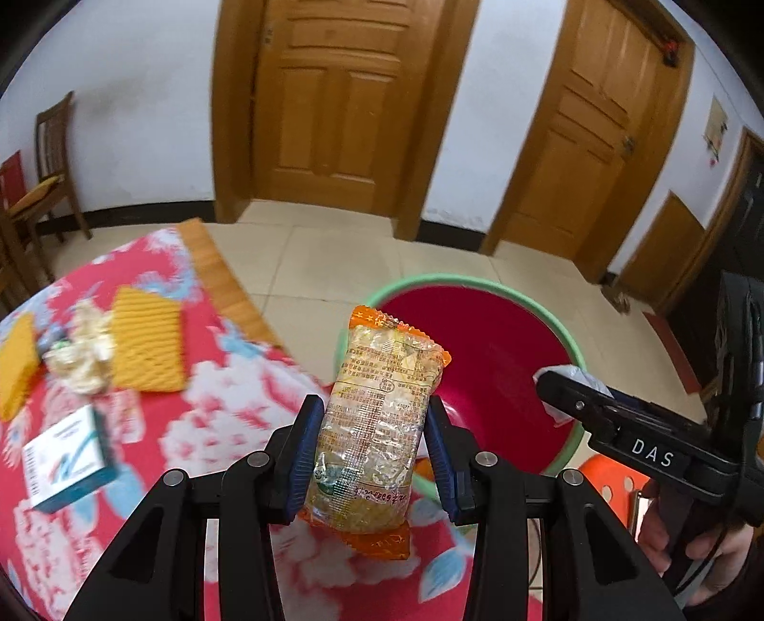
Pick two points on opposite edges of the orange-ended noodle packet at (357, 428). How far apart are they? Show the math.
True size ≈ 3.7 cm
Edge pixels: (323, 421), (419, 442)
Size in the image = √((419 - 323)² + (442 - 421)²) = 98 px
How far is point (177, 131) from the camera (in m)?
0.87
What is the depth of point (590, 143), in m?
1.06
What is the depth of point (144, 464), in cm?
12.5
